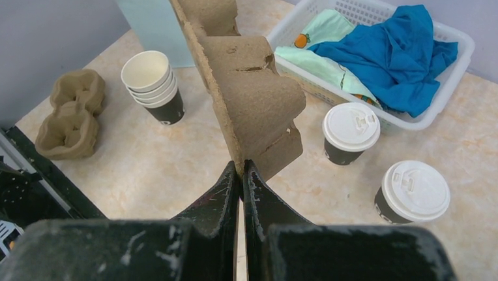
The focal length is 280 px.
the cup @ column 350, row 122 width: 8.7 cm
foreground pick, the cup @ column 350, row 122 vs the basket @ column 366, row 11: the cup
